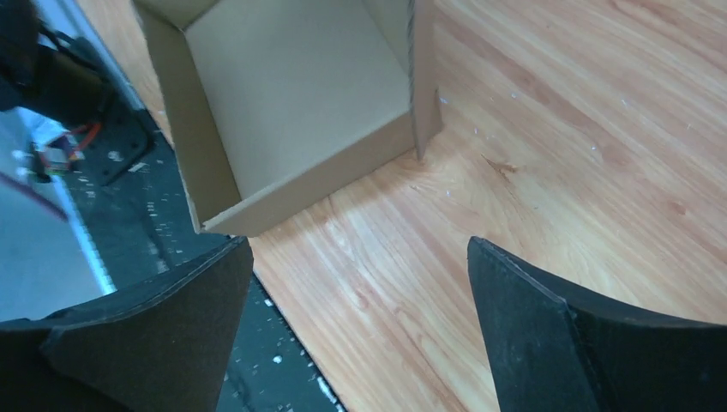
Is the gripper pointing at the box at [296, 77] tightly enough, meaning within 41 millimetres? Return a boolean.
False
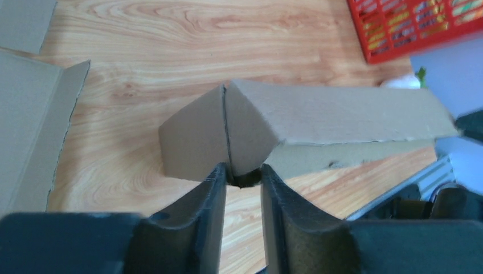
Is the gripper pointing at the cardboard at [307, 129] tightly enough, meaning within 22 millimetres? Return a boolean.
False
